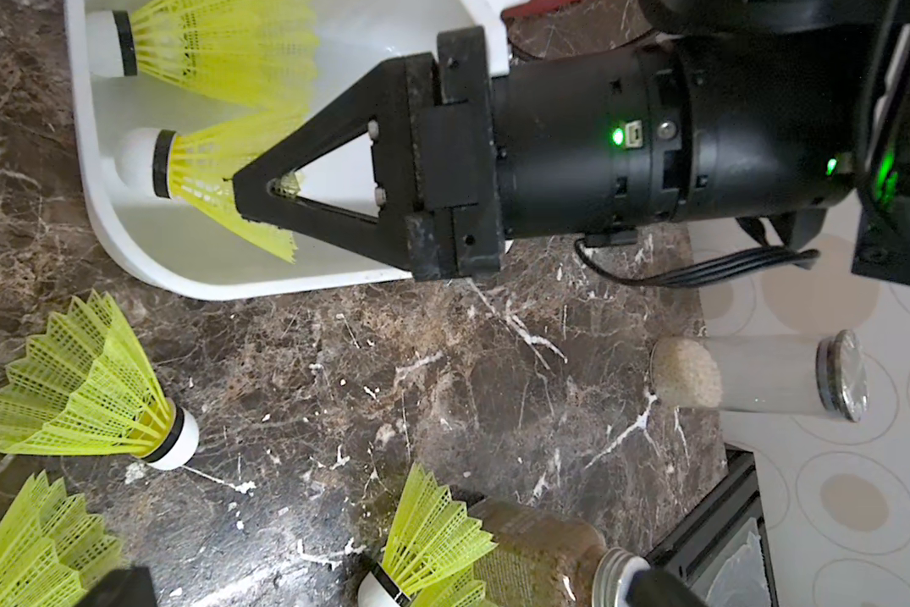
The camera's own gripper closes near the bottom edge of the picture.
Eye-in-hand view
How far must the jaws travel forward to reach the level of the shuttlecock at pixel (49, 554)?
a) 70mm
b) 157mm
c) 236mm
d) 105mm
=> a
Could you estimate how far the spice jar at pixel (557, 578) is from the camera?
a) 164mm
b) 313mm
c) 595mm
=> b
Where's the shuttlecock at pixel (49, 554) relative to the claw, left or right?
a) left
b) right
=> a
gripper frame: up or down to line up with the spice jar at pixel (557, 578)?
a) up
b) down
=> b
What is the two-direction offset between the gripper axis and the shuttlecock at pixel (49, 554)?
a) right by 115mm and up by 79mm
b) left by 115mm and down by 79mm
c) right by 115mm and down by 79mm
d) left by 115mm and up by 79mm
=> b
